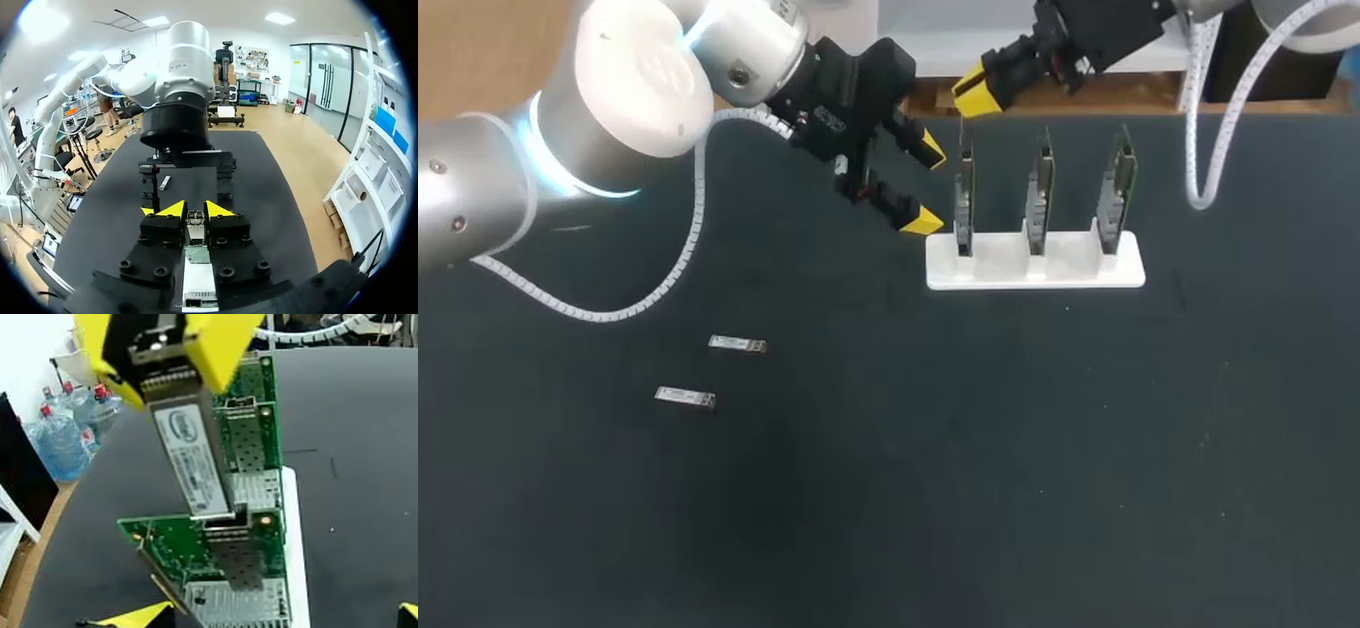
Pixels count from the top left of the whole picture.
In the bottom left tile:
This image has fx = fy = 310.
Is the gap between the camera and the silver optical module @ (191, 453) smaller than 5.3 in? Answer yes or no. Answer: yes
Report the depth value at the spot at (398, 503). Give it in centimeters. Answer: Maybe 26.4 cm.
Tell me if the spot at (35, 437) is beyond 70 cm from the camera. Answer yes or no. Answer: yes
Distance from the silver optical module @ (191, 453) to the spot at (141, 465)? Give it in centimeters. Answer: roughly 33.6 cm
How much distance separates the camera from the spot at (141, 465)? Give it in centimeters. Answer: It's roughly 41.2 cm from the lens.
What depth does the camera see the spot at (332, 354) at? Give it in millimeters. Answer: It's 570 mm away.
